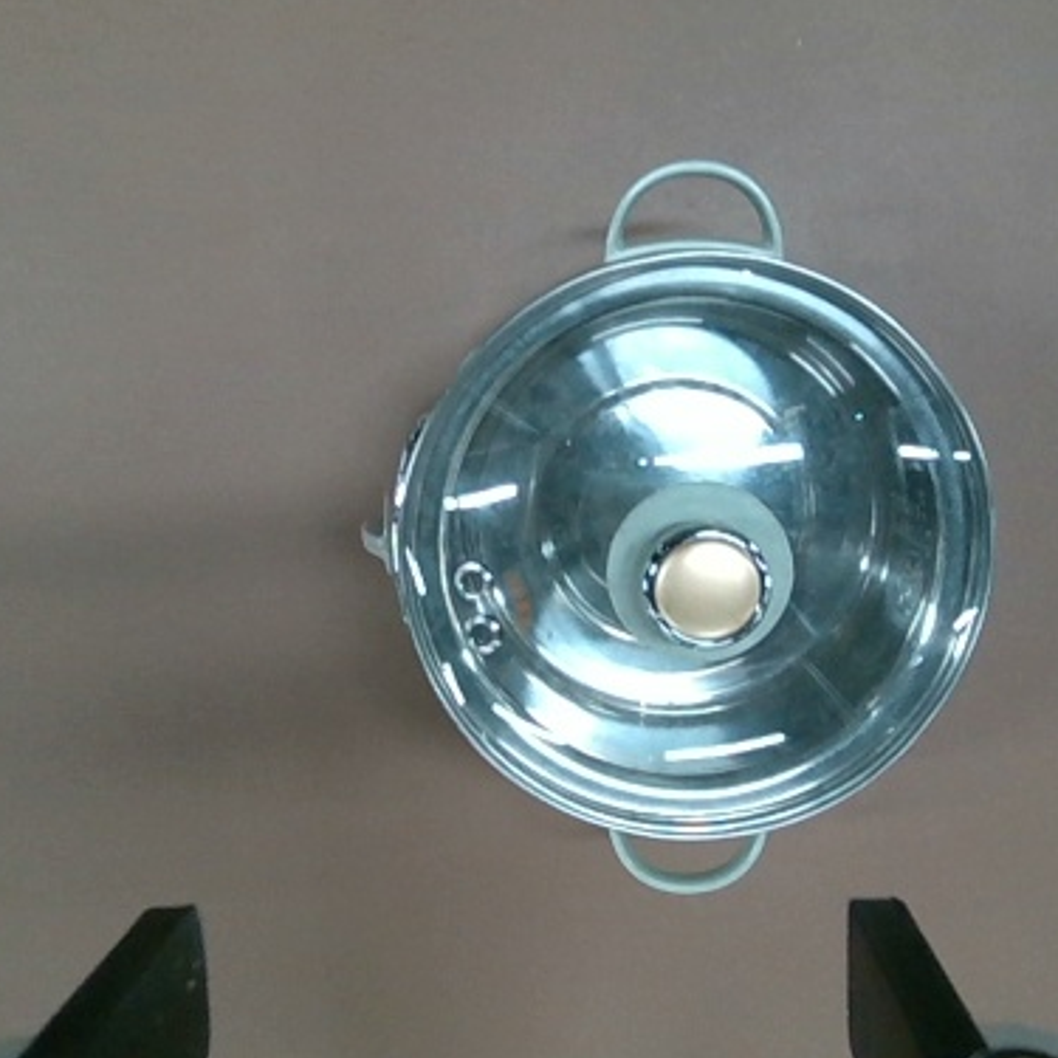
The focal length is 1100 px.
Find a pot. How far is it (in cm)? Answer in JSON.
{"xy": [684, 545], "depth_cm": 39.2}
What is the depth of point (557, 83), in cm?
53.8
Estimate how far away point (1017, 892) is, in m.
0.609
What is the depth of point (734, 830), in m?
0.457
